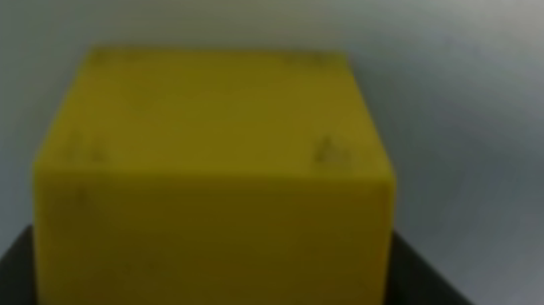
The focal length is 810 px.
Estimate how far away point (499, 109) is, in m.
0.129
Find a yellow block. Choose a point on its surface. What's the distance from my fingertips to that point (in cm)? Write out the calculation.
Where the fingertips would meet: pixel (212, 257), depth ≈ 12.4 cm
Yellow block: pixel (213, 187), depth ≈ 8.9 cm
Forward = object depth - fingertip depth = 8.9 - 12.4 = -3.5 cm
Right of the fingertips ≈ -0.1 cm
Down from the fingertips ≈ -1.6 cm
Total distance = sqrt(forward^2 + right^2 + down^2) = sqrt((-3.5)^2 + (-0.1)^2 + (-1.6)^2) = 3.8 cm
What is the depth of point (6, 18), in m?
0.132
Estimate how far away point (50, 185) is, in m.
0.089
